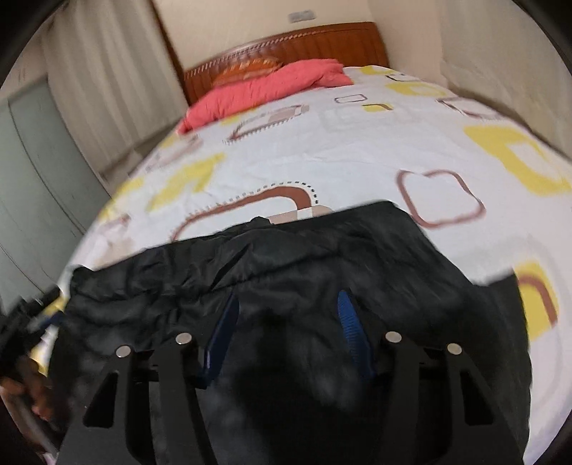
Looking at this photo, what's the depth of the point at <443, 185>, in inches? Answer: It's 9.4 inches away.
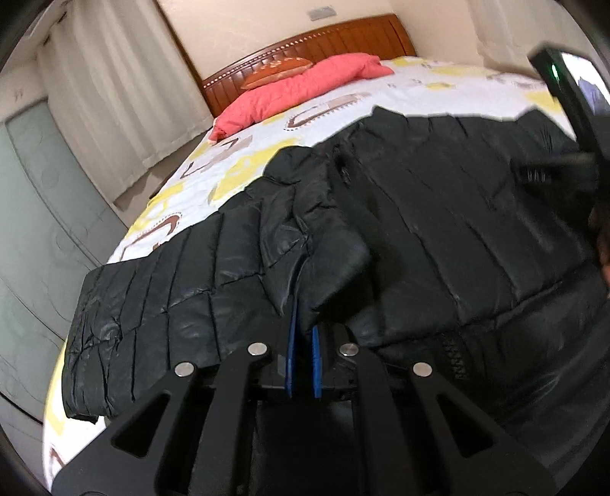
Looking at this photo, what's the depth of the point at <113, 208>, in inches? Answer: It's 60.6 inches away.
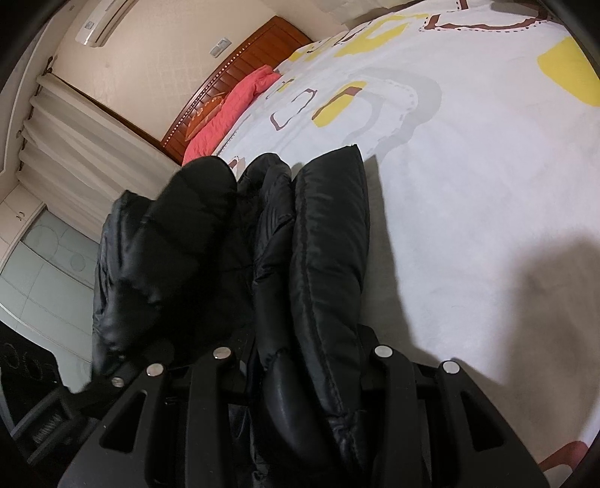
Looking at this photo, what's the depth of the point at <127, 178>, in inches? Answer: It's 55.4 inches away.
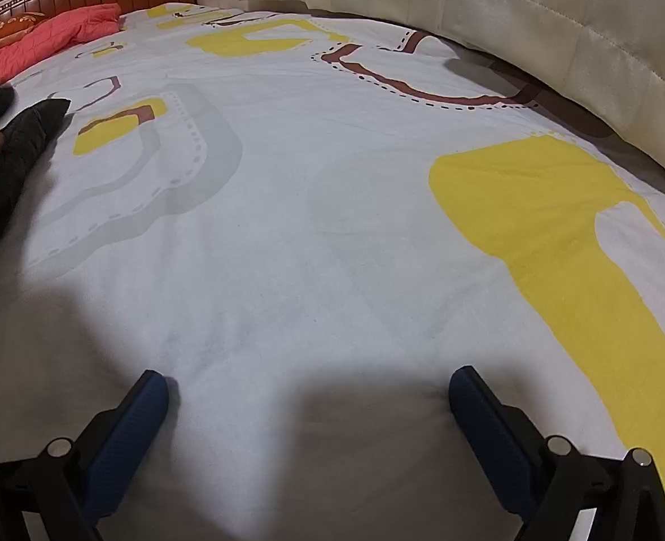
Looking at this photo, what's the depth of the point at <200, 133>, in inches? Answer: It's 7.9 inches away.
